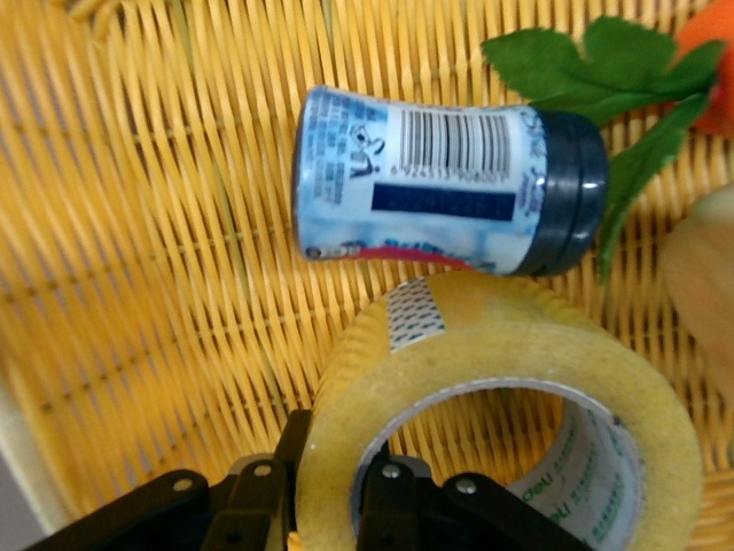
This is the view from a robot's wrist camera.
In the real world, how wide is the blue-white label near <419, 183>? Roughly is fine. Say it as you would aloud.
Four centimetres.

depth check: the yellow basket vs the blue-white label near <419, 183>, which is farther
The yellow basket.

In the actual world, the tape near <617, 479> is how far from the yellow basket near <169, 326>? Roughly is fine. Say it as you would aloud.
Sixteen centimetres.

How far off is the tape from whoever took this picture? Roughly is fine. Say it as you would aloud.
Thirteen centimetres.

Okay, and how long is the blue-white label near <419, 183>? Roughly is fine. Say it as you would aloud.
Six centimetres.

